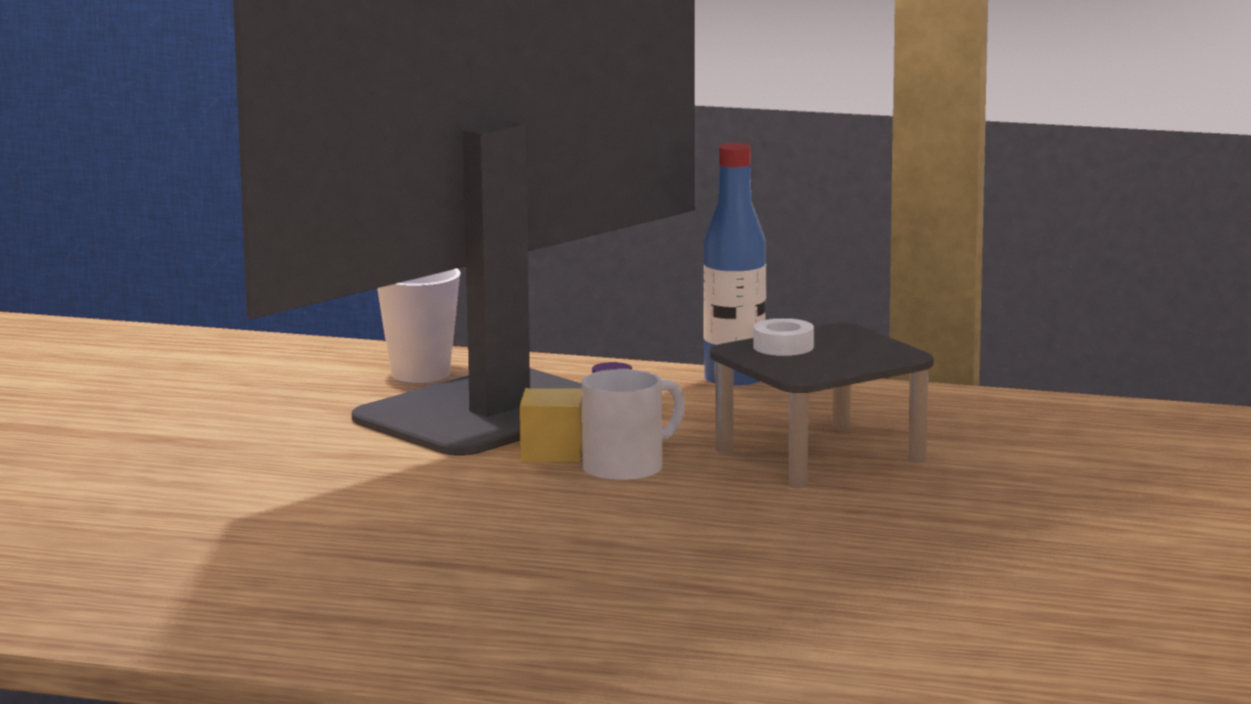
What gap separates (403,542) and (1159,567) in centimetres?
62.9

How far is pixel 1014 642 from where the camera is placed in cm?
247.9

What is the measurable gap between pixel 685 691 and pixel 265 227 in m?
0.660

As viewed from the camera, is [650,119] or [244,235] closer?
[244,235]

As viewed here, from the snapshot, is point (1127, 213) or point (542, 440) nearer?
point (542, 440)

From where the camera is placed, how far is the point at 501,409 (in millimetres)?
3018

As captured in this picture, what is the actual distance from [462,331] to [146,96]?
3.881 feet

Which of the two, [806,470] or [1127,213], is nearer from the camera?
[806,470]

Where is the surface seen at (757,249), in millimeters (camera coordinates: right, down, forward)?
(128, -98, 3099)

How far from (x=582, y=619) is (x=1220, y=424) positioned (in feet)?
2.499

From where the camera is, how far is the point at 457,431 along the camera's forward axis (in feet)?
9.726

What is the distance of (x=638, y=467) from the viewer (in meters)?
2.861

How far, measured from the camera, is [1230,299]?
6025mm

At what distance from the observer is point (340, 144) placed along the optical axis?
2851mm

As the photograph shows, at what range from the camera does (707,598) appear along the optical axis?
101.37 inches

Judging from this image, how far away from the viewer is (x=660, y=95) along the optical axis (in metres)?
3.118

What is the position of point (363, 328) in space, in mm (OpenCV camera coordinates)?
(-393, -36, 4814)
